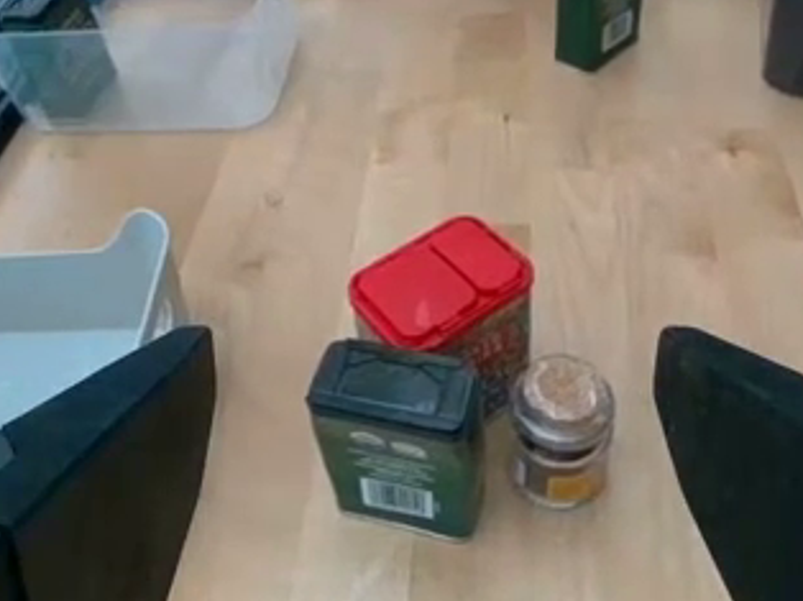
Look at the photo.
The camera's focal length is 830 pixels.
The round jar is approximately three centimetres in width.
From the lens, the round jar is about thirty centimetres away.
